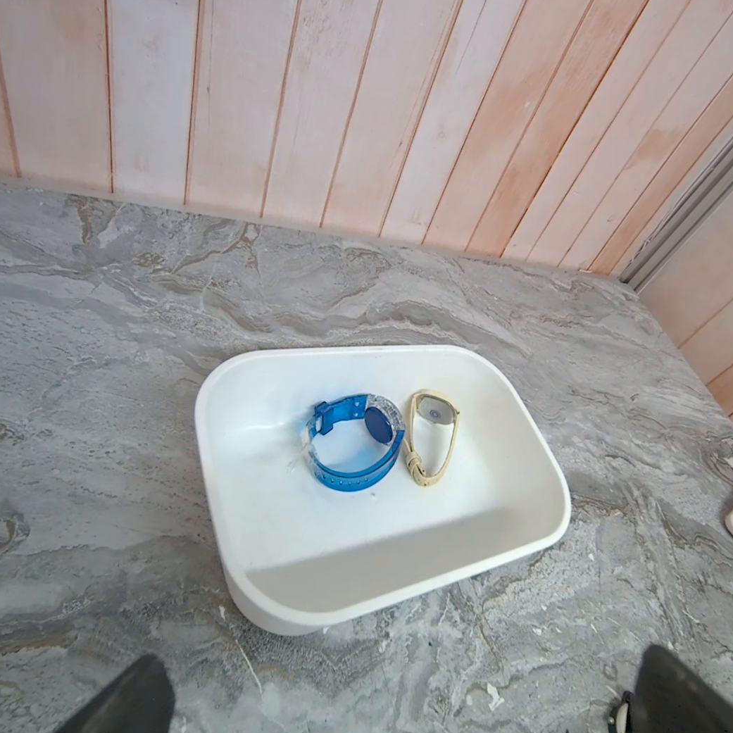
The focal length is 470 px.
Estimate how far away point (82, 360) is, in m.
0.320
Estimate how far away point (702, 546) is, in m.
0.465
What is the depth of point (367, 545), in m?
0.321
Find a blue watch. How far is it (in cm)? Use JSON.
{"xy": [365, 405], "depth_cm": 35.6}
